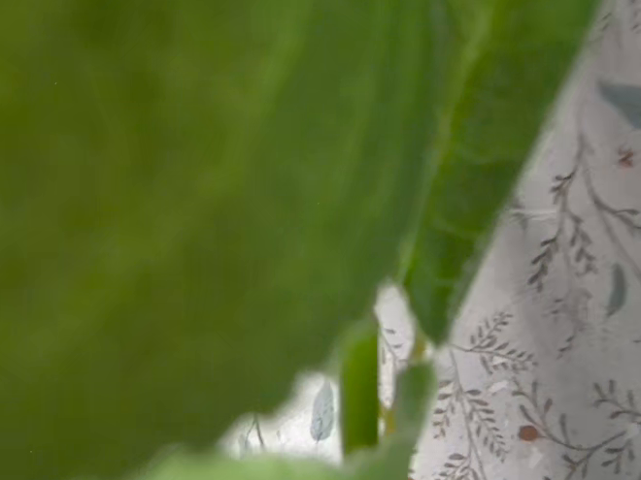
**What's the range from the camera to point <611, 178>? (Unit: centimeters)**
31.5 centimeters.

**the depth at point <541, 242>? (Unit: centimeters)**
30.9 centimeters.

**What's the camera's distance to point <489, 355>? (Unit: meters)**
0.303 meters.

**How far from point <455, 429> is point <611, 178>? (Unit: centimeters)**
13.9 centimeters.

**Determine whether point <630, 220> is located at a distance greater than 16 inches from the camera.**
No.

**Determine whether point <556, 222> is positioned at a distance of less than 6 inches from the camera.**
No.

